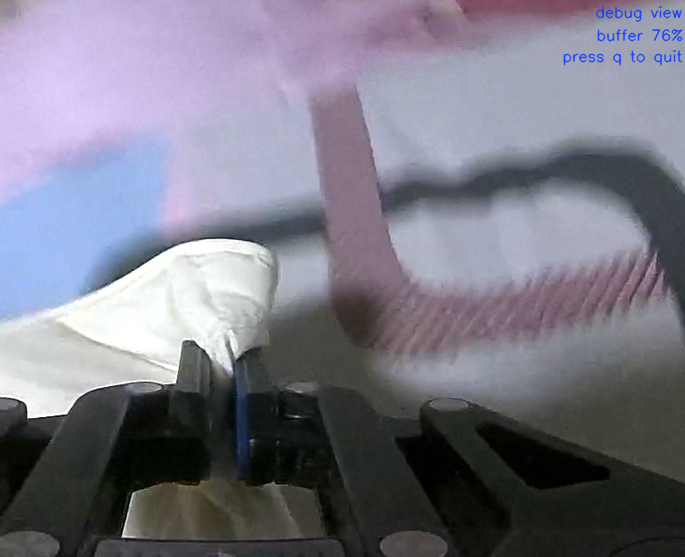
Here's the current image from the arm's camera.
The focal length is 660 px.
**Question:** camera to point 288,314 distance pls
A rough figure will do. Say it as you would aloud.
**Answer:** twenty-five centimetres

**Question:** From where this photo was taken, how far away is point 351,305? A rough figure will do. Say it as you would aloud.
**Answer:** twenty-four centimetres

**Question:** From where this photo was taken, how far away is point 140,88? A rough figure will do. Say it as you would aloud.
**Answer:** forty-seven centimetres

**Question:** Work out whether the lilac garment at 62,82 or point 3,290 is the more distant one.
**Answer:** the lilac garment at 62,82

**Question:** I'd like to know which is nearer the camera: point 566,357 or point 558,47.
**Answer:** point 566,357

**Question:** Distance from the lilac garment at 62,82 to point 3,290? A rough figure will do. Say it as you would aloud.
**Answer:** twenty-seven centimetres

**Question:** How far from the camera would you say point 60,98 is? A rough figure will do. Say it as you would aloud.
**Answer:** forty-eight centimetres

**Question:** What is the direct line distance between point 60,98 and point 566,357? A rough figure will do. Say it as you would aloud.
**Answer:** forty-four centimetres

